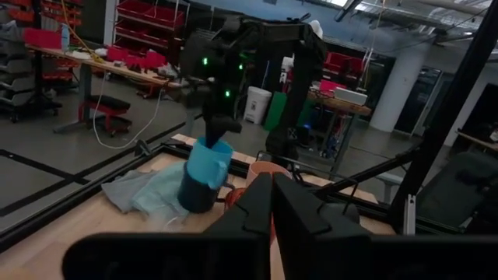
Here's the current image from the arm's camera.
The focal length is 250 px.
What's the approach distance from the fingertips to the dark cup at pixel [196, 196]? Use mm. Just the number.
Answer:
362
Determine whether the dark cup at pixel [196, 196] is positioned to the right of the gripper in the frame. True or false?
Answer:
False
